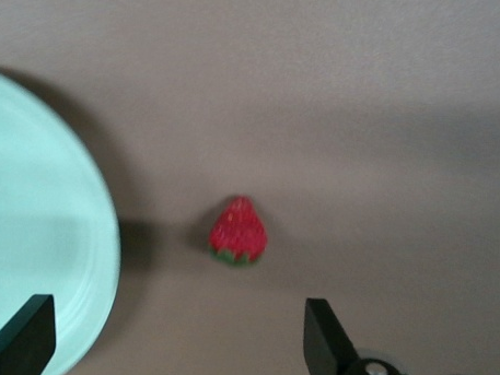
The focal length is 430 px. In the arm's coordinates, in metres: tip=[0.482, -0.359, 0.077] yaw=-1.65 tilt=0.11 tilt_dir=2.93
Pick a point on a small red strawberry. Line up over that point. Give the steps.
Small red strawberry: pixel (239, 234)
Where the gripper would land: (191, 241)
Gap right in the image ≈ 0.026 m
Gap up in the image ≈ 0.012 m
Image right, in the arm's axes = (cos(yaw), sin(yaw)) = (cos(-1.65), sin(-1.65)) = (-0.079, -0.997)
Image up, in the arm's axes = (-sin(yaw), cos(yaw)) = (0.997, -0.079)
Move = gap right × image right + gap up × image up = 0.026 × (-0.079, -0.997) + 0.012 × (0.997, -0.079) = (0.010, -0.027) m
Goal = tip + move = (0.482, -0.359) + (0.010, -0.027) = (0.492, -0.386) m
Length of the move = √(0.010² + (-0.027)²) = 0.029 m
Lined up before the move (within 0.02 m)? 0.029 ≥ 0.02, so no
